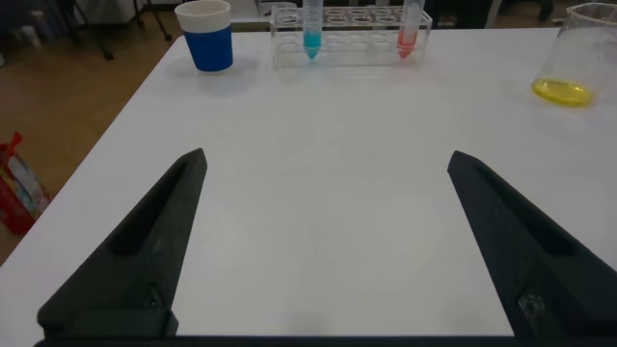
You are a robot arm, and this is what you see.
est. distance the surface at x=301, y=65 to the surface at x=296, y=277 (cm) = 36.8
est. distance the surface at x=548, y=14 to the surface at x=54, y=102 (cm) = 384.4
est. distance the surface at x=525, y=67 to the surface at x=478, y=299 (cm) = 43.8
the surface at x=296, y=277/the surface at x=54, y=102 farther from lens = surface at x=54, y=102
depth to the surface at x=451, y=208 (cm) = 28.7
